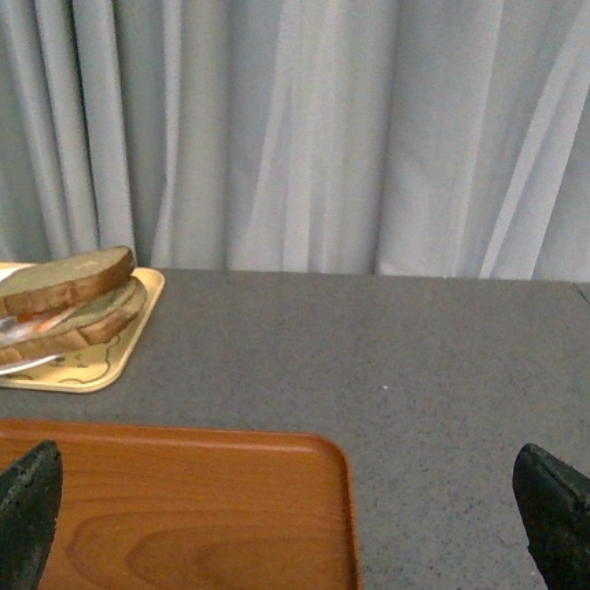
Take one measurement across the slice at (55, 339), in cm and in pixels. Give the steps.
Actual span: about 14.1 cm
Endpoints: (2, 365), (145, 296)
Span in the image = sqrt((145 - 2)^2 + (365 - 296)^2) = 159 px
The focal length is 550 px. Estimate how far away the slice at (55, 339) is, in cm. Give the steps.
Distance from the camera = focal length * actual span / span in the image = 550 * 14.1 / 159 = 48.8 cm
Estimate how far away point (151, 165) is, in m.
0.632
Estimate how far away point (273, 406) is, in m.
0.475
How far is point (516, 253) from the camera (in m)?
0.624
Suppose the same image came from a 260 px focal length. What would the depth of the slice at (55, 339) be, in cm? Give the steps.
Distance from the camera = focal length * actual span / span in the image = 260 * 14.1 / 159 = 23.1 cm
